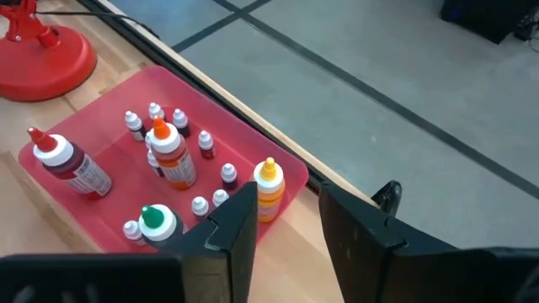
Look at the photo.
<question>camera frame (x right, y down, z forward): where is the orange-capped bottle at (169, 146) relative to the fingertip point, in meters?</question>
<answer>-0.106, -0.023, 0.156</answer>
